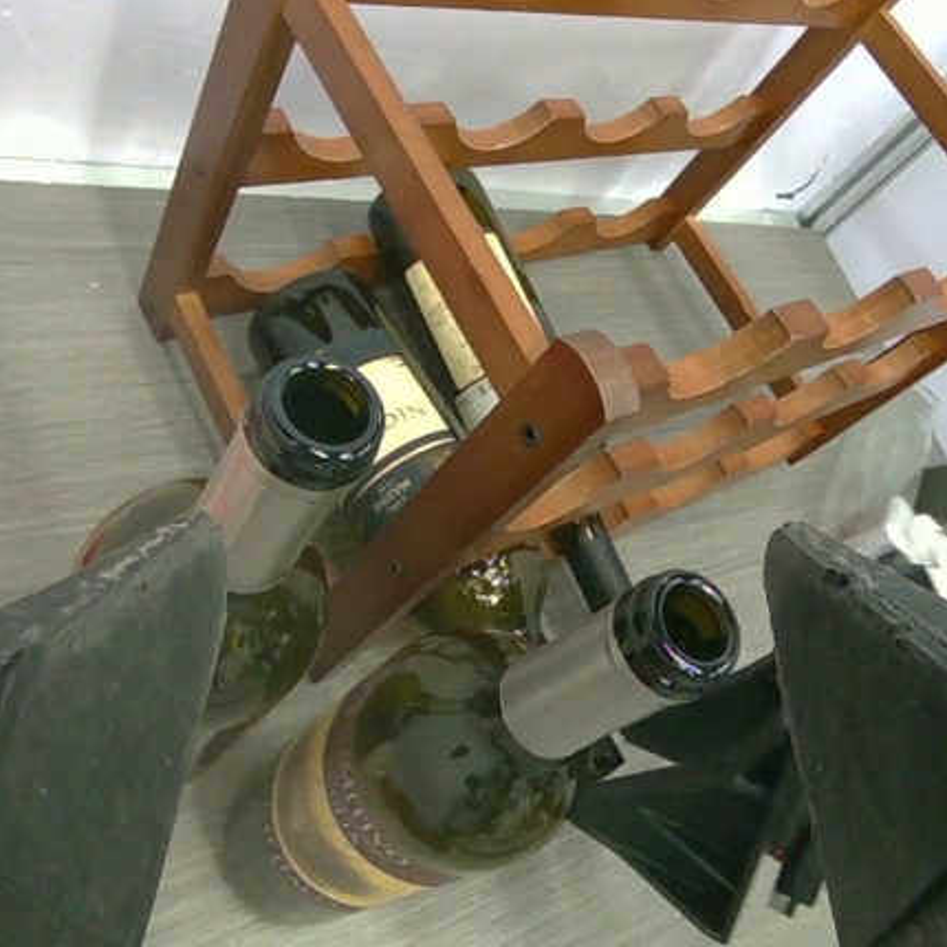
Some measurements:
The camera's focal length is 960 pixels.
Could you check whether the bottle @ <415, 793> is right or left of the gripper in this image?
left
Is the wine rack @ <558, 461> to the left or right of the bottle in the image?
right
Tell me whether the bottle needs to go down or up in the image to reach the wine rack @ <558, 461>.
up
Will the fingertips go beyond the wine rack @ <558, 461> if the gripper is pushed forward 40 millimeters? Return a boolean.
false
